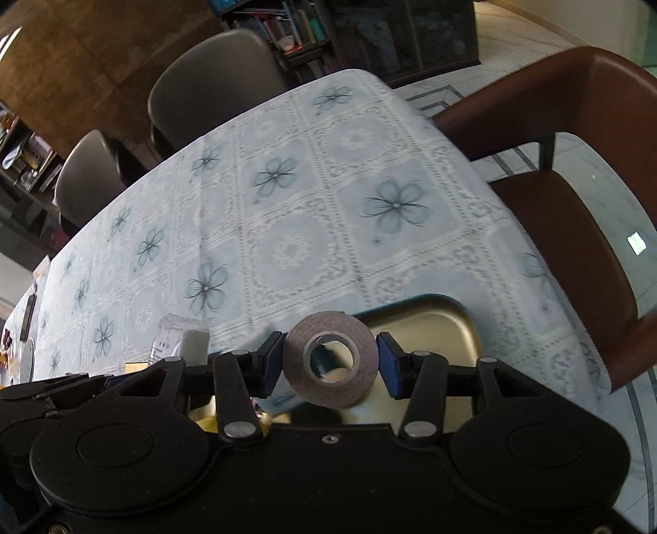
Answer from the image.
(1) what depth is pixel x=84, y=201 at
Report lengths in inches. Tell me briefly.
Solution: Around 40.7 inches.
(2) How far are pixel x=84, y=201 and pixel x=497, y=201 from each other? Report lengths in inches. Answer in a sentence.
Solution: I'd say 59.4 inches.
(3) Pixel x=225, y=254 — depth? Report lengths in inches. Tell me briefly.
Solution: Depth: 15.2 inches.
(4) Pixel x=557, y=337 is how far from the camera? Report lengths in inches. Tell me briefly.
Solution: Looks like 8.4 inches.
